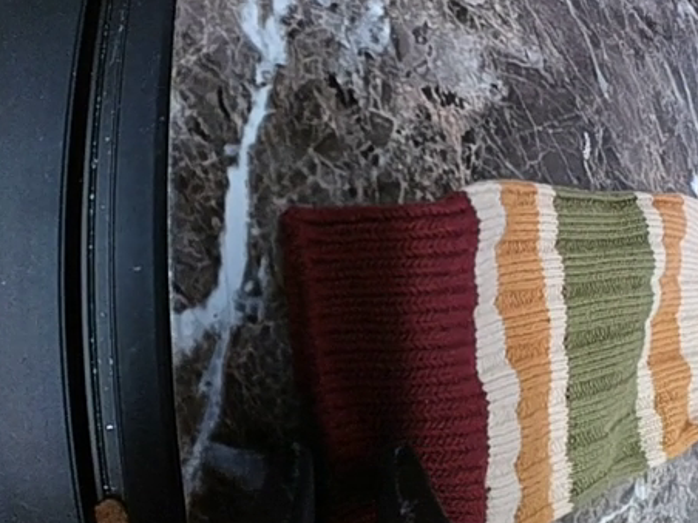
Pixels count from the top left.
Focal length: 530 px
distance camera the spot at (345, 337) 100 mm, roughly.
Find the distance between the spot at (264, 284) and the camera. Maybe 101 mm.
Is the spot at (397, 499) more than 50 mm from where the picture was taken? Yes.
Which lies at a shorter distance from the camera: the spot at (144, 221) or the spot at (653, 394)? It's the spot at (144, 221).
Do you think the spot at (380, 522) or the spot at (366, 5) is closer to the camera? The closer one is the spot at (380, 522).
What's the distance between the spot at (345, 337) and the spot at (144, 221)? Roughly 44 mm.
